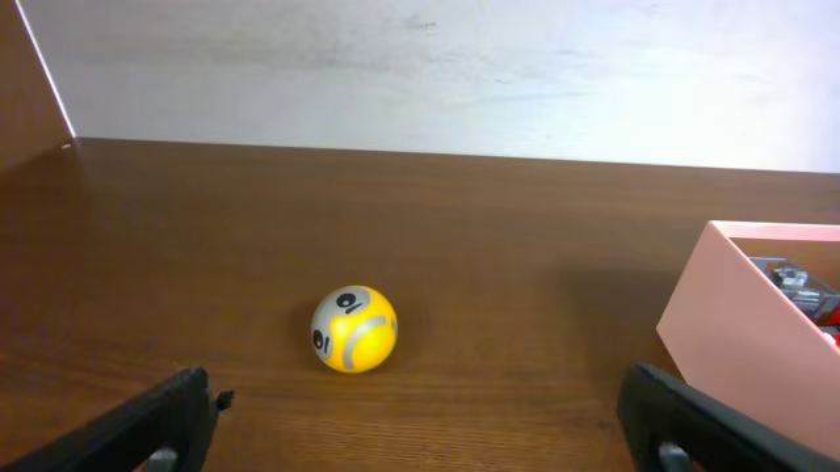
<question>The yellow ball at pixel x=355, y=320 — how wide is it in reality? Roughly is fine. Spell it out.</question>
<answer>Six centimetres</answer>
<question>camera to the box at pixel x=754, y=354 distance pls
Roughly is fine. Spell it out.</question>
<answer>Twenty-four centimetres</answer>
